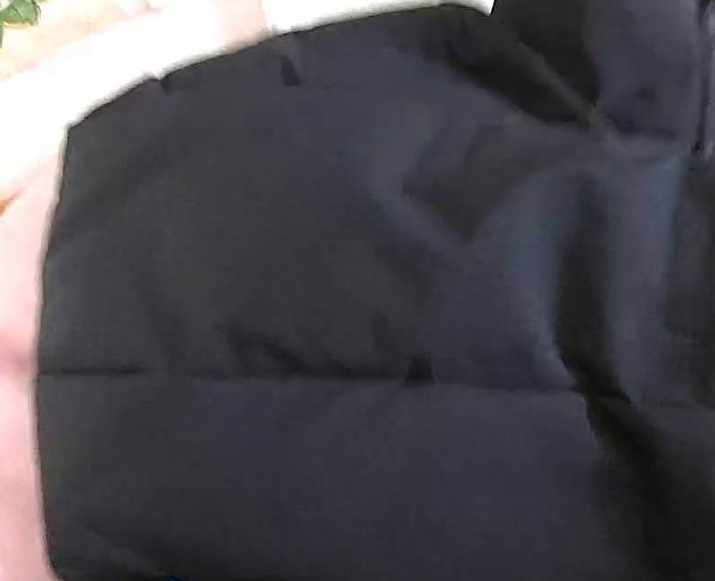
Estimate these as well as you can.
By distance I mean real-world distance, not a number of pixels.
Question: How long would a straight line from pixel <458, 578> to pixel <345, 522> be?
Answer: 0.023 metres

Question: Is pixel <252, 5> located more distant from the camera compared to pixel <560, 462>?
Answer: yes

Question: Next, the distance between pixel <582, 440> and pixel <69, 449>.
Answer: 0.108 metres

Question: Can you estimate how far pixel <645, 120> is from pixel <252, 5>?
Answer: 0.292 metres

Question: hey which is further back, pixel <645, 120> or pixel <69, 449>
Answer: pixel <645, 120>

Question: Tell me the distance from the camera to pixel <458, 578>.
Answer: 0.090 metres

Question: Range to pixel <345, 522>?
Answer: 0.095 metres

